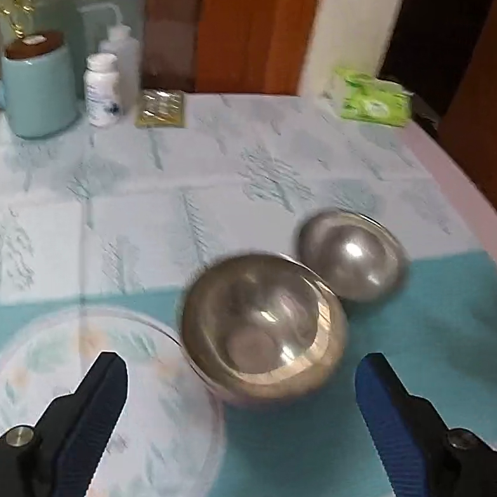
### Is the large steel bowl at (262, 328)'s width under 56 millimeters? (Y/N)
N

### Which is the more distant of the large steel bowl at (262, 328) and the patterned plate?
the large steel bowl

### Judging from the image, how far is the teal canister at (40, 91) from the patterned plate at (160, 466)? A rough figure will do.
about 460 millimeters

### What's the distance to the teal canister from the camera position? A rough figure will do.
about 433 millimeters

